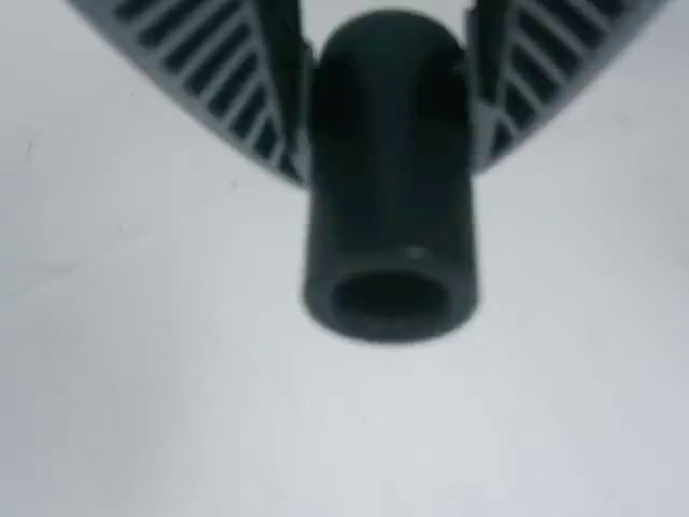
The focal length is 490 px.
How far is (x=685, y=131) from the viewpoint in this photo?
0.768 ft

